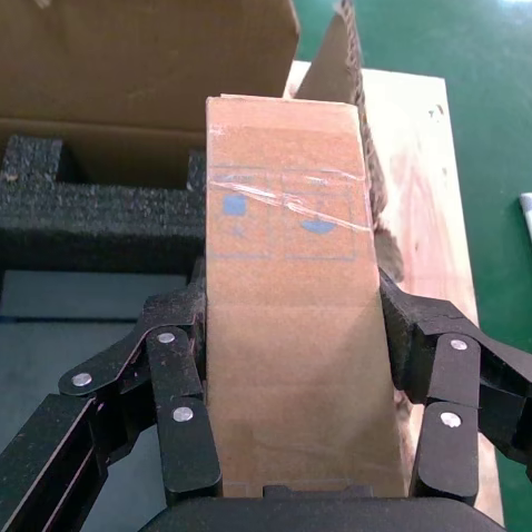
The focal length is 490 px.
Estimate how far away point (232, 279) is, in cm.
14.3
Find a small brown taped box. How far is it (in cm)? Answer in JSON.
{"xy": [298, 401], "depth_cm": 13.3}
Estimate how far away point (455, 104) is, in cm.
129.5
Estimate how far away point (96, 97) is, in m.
0.336
